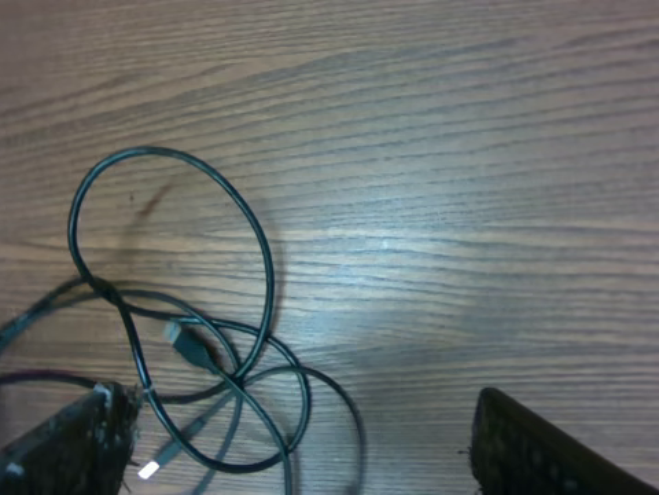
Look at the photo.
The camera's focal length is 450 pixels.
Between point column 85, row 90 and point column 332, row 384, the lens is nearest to point column 332, row 384.
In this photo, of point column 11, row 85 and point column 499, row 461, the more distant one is point column 11, row 85.
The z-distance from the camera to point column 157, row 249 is 29.9 cm.
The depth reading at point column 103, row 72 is 31.9 cm.
